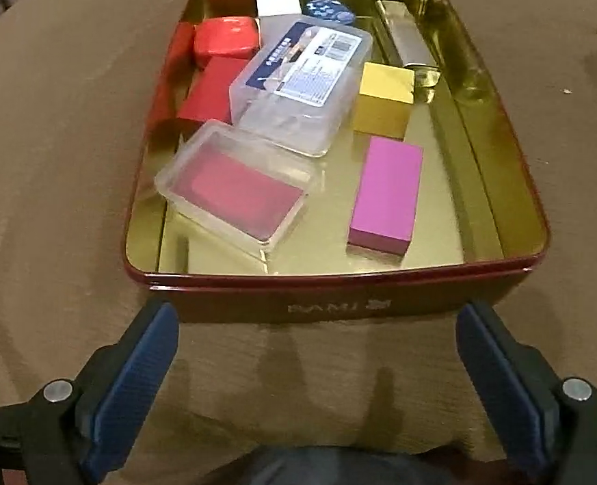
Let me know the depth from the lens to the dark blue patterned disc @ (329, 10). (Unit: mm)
257 mm.
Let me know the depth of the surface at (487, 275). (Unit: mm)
150 mm.
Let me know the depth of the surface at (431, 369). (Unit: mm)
178 mm.
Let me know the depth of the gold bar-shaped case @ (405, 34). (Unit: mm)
246 mm.
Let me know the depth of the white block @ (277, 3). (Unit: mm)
252 mm.
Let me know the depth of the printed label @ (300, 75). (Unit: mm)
211 mm.
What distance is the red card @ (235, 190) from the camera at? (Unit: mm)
194 mm.
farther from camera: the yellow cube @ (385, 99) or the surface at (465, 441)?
The yellow cube @ (385, 99).
